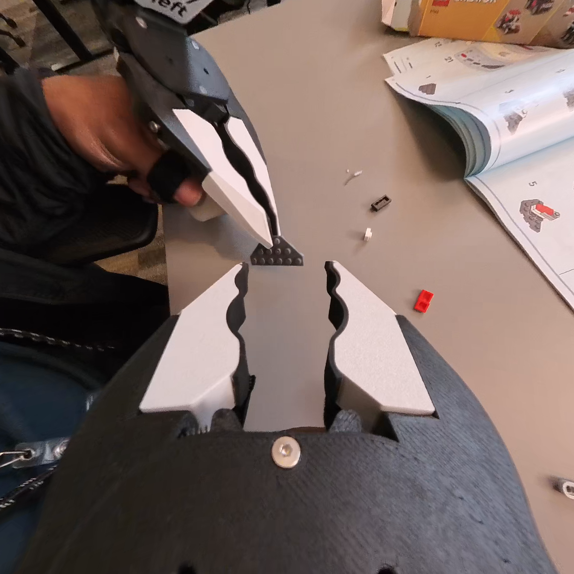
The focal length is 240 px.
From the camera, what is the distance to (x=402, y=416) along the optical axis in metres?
0.062

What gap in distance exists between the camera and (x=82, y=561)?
3.7cm

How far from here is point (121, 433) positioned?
0.185 feet

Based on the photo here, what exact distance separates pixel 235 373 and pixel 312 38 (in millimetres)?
409

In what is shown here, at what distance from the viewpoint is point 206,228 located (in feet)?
0.776

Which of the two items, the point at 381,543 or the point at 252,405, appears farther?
the point at 252,405

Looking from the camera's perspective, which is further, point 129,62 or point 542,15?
point 542,15

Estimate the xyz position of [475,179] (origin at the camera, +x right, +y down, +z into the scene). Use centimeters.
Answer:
(16.0, -9.1, 20.5)

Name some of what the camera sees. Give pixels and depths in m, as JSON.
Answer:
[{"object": "box", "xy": [481, 18], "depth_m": 0.241}, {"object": "red plate", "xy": [423, 300], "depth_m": 0.180}, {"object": "black brick", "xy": [381, 202], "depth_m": 0.214}, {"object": "open instruction booklet", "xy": [512, 124], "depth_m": 0.175}]

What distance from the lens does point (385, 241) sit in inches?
8.05

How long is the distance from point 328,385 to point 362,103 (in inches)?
11.66

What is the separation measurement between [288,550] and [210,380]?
0.131 ft

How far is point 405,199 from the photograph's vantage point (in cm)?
21.4

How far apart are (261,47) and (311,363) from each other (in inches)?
15.43

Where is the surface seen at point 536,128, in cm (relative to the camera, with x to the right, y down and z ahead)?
(18.3, -11.6, 17.6)

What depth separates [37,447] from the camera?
0.139 meters

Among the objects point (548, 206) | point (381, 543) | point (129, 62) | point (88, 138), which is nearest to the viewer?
point (381, 543)

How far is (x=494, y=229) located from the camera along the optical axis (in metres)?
0.193
